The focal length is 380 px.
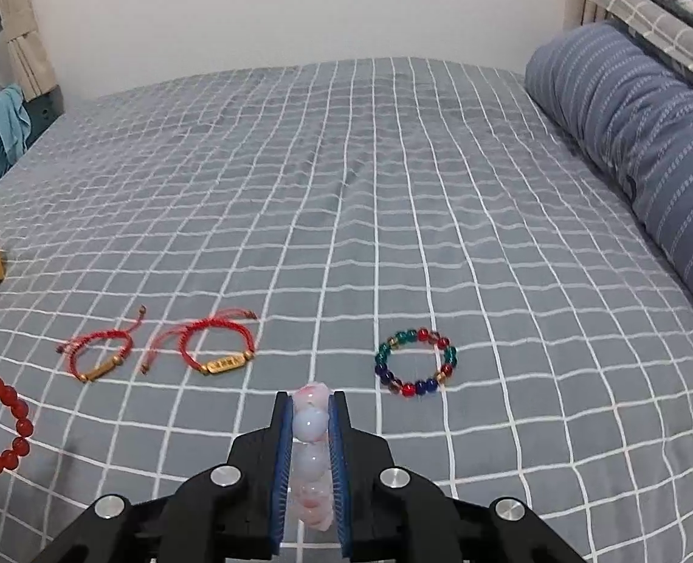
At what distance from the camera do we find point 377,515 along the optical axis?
64 mm

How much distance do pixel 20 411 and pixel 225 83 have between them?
976 mm

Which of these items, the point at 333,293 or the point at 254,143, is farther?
the point at 254,143

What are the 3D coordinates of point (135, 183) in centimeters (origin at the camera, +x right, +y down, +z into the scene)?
(-37.1, -18.2, 57.6)

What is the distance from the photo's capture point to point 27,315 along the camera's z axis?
32.5cm

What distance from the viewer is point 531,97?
783 mm

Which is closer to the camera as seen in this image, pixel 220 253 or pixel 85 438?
pixel 85 438

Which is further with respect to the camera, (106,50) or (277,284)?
(106,50)

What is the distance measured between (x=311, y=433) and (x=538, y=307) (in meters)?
0.291

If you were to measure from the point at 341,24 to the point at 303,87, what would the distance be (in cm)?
26.4

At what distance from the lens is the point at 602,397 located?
0.243 meters

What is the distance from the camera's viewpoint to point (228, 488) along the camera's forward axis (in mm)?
65

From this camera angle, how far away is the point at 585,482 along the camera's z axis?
19.8 cm

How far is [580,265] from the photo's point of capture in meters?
0.379

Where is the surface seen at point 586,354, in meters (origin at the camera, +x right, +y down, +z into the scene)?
(0.213, 0.059, 0.277)

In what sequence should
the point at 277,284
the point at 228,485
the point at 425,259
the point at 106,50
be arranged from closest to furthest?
the point at 228,485 → the point at 277,284 → the point at 425,259 → the point at 106,50

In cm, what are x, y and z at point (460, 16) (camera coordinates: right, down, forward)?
(33.2, -74.2, 81.9)

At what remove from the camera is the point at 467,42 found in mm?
871

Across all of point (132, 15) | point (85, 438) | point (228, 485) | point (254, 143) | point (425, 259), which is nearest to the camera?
point (228, 485)

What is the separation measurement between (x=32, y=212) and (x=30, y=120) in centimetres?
65.1

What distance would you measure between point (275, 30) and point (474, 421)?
3.517 ft

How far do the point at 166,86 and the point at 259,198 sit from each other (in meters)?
0.746

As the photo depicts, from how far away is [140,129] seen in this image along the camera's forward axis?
0.775 meters
